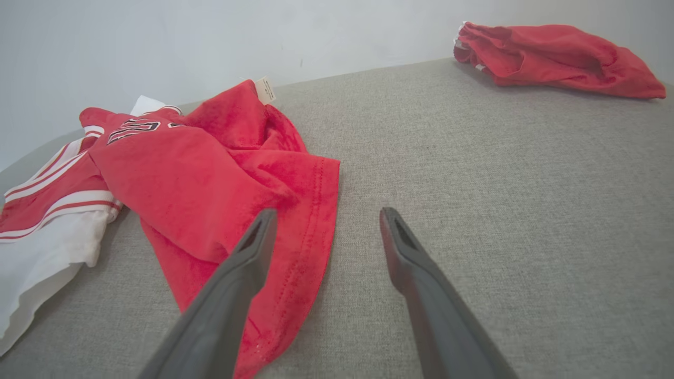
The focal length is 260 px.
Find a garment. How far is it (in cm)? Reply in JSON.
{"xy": [207, 166], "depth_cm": 20.3}
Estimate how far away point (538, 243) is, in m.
0.143
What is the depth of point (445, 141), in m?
0.213
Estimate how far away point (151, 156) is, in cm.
20.5
